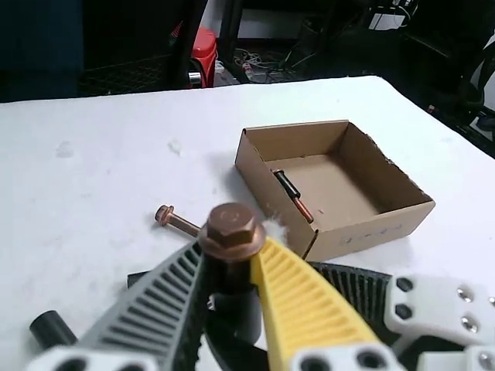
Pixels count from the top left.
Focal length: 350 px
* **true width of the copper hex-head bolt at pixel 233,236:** 2 centimeters
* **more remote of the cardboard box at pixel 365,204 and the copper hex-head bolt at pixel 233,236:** the cardboard box
